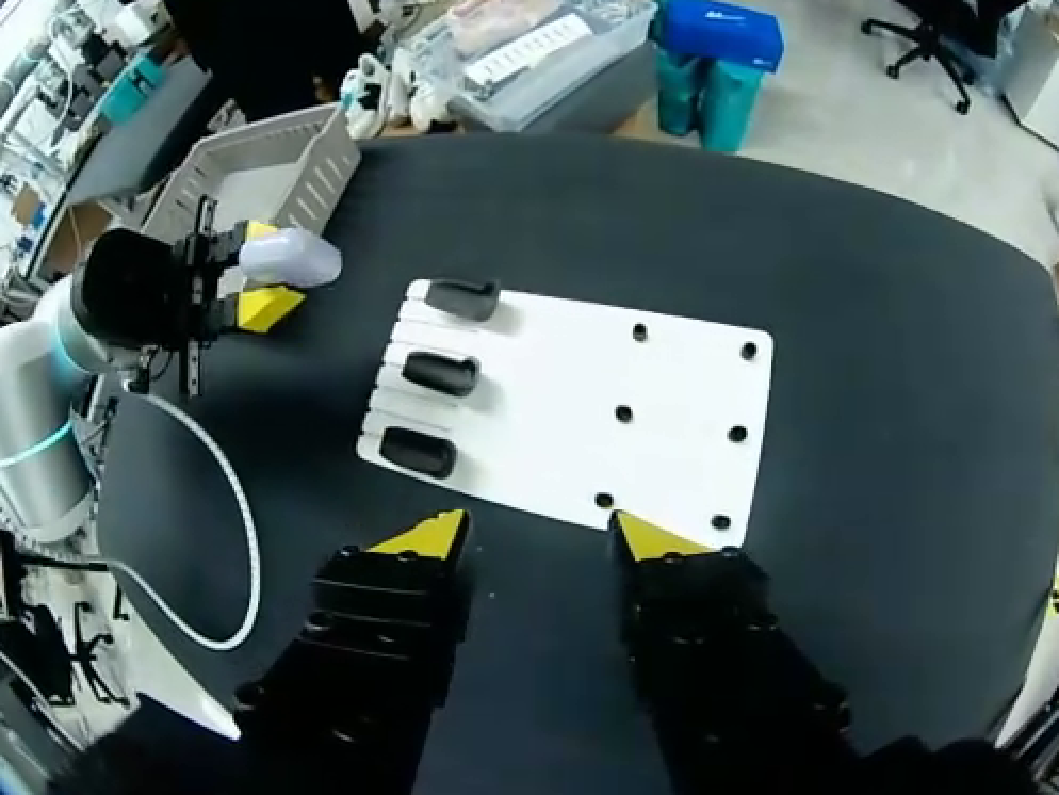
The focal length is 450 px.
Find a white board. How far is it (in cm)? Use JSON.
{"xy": [544, 440], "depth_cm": 31.0}
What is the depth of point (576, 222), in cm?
37.7
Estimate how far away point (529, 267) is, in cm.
37.0
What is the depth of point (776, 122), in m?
1.288
